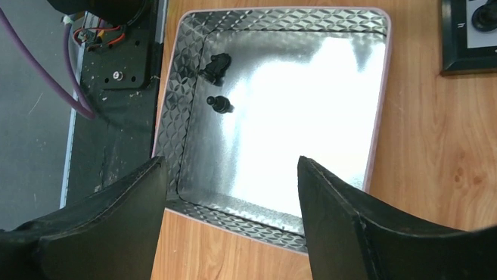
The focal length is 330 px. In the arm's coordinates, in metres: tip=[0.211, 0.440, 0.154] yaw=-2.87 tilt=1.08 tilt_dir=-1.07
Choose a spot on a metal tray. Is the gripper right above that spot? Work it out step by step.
Metal tray: at (302, 87)
Where the gripper would land: (291, 171)
Gap right in the image ≈ 0.013 m
Gap up in the image ≈ 0.071 m
Image right, in the arm's axes = (cos(yaw), sin(yaw)) = (cos(-2.87), sin(-2.87)) = (-0.963, -0.268)
Image up, in the arm's axes = (-sin(yaw), cos(yaw)) = (0.268, -0.963)
Move = gap right * image right + gap up * image up = 0.013 * (-0.963, -0.268) + 0.071 * (0.268, -0.963) = (0.007, -0.072) m
New position = tip + move = (0.211, 0.440) + (0.007, -0.072) = (0.218, 0.368) m
Distance to move = sqrt(0.007^2 + (-0.072)^2) = 0.072 m
Lined up (within 0.02 m)? 0.072 >= 0.02, so no
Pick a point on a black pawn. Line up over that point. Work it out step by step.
Black pawn: at (488, 18)
Where the gripper would land: (291, 171)
Gap right in the image ≈ 0.138 m
Gap up in the image ≈ 0.094 m
Image right, in the arm's axes = (cos(yaw), sin(yaw)) = (cos(-2.87), sin(-2.87)) = (-0.963, -0.268)
Image up, in the arm's axes = (-sin(yaw), cos(yaw)) = (0.268, -0.963)
Move = gap right * image right + gap up * image up = 0.138 * (-0.963, -0.268) + 0.094 * (0.268, -0.963) = (-0.108, -0.128) m
New position = tip + move = (0.211, 0.440) + (-0.108, -0.128) = (0.103, 0.312) m
Distance to move = sqrt((-0.108)^2 + (-0.128)^2) = 0.167 m
Lined up before the move (within 0.02 m)? 0.167 >= 0.02, so no
